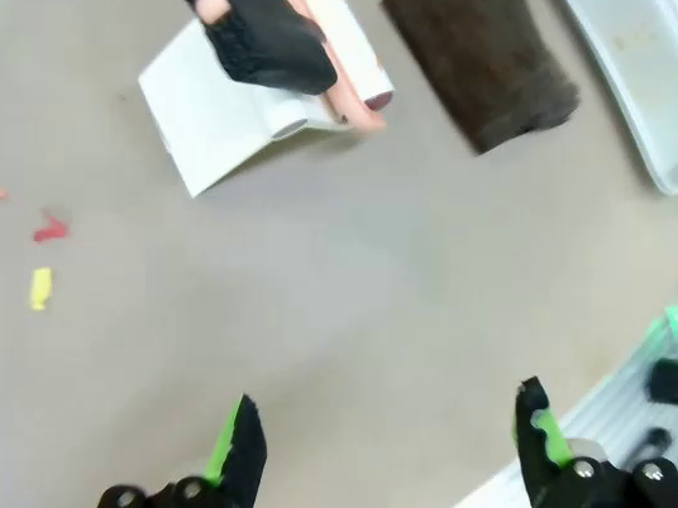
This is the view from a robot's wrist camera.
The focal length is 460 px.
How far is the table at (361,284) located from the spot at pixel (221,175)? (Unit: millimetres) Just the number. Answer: 130
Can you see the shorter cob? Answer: No
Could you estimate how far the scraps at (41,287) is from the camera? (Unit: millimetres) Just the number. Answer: 276
